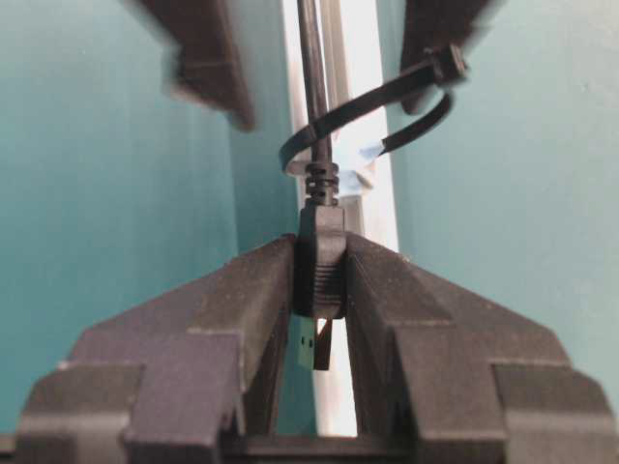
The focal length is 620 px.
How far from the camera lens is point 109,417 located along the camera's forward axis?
0.211ft

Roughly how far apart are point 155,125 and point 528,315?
5.79 inches

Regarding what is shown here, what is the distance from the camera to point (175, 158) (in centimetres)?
21.6

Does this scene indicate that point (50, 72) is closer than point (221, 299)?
No

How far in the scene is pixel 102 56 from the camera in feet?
0.71

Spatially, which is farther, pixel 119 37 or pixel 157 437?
pixel 119 37

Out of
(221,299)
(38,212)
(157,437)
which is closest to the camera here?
(157,437)

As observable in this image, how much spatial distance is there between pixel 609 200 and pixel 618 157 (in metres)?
0.02

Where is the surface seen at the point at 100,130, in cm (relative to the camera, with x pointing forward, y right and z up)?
(21.5, -7.0, 3.4)

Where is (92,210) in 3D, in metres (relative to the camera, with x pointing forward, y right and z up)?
(0.213, -0.072, 0.006)

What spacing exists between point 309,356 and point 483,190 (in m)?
0.10

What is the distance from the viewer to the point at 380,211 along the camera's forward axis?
18.7 centimetres

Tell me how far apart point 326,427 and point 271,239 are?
0.07 meters

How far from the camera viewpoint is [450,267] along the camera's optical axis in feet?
0.71

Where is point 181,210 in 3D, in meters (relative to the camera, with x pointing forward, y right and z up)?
(0.214, -0.041, 0.006)

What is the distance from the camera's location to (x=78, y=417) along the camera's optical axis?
0.06 m

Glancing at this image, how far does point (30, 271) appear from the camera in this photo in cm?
21.1

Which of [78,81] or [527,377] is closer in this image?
[527,377]

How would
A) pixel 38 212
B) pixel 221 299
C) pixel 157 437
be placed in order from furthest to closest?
pixel 38 212
pixel 221 299
pixel 157 437

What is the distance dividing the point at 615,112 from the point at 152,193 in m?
0.17

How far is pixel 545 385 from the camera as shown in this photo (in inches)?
2.71

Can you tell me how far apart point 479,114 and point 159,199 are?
0.384 feet

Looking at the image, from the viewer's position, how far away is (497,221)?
0.22 m
